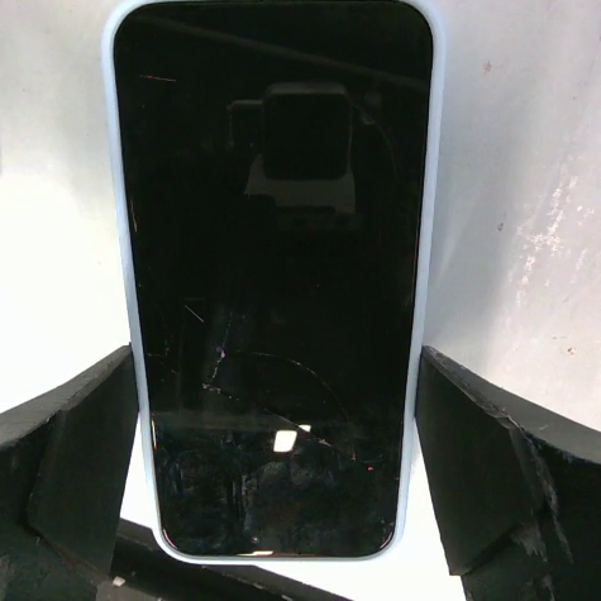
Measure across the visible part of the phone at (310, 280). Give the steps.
True size ~ 7.7 cm
Edge pixels: (125, 281), (424, 280)
Size in pixels = sqrt((424 - 125)**2 + (281 - 280)**2) = 299 px
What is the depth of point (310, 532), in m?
0.150
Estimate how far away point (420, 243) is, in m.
0.123
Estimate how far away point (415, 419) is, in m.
0.145
